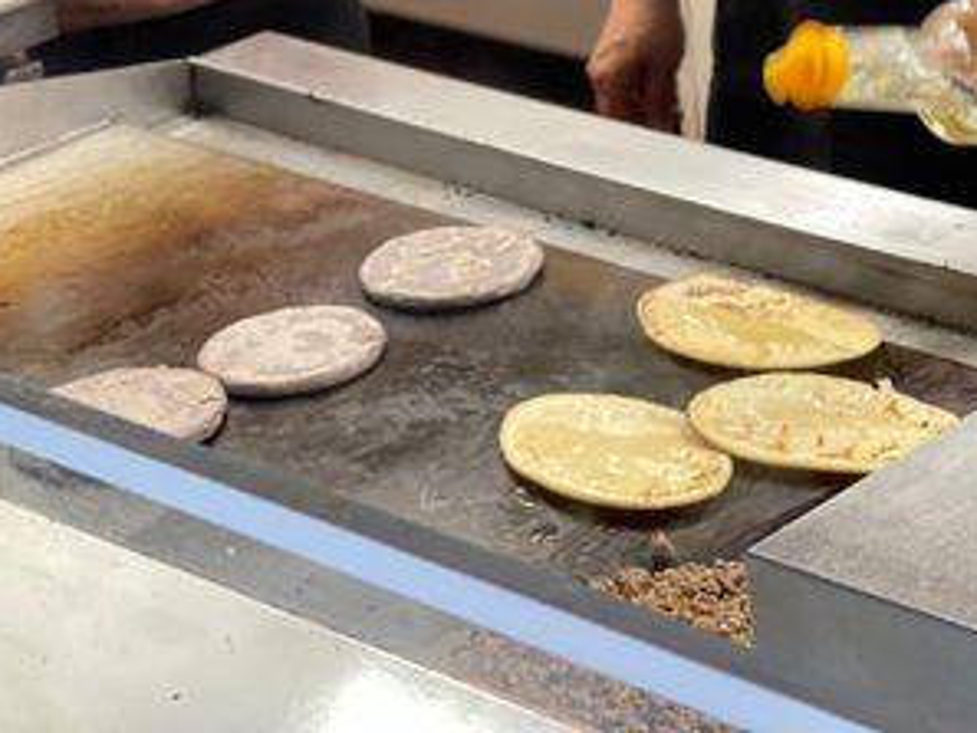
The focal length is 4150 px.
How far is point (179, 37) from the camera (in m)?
2.923
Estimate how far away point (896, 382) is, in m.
2.157
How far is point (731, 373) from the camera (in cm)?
219.0
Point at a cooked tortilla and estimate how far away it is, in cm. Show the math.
Pixel: (814, 422)
Opposite edges: (692, 415), (952, 425)
Size in pixels = sqrt((952 - 692)^2 + (425 - 415)^2) = 260 px
Actual size ≈ 13.3 cm
Depth = focal length * actual size / size in pixels = 4150 * 13.3 / 260 = 212.3 cm
